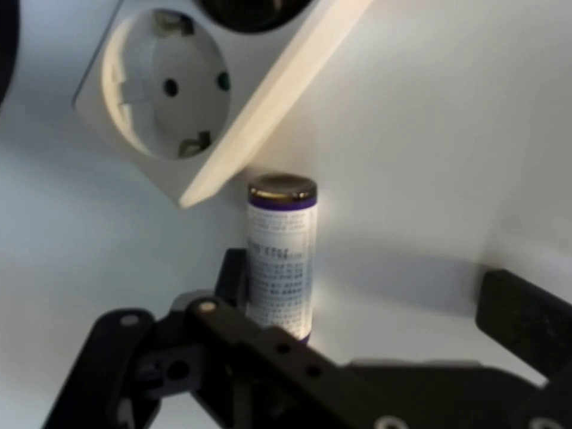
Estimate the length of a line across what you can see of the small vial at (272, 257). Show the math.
Real size ≈ 2.3 cm
Edges: (246, 257), (313, 258)
Size in the image = √((313 − 246)² + (258 − 257)²) = 67 px
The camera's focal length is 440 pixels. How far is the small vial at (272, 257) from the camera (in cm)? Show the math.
Depth = focal length × real size ÷ size in the image = 440 × 2.3 ÷ 67 = 15.1 cm
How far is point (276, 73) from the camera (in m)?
0.107
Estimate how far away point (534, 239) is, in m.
0.135
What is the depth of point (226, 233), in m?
0.171
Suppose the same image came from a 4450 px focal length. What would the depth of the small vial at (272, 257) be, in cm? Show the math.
Depth = focal length × real size ÷ size in the image = 4450 × 2.3 ÷ 67 = 152.8 cm
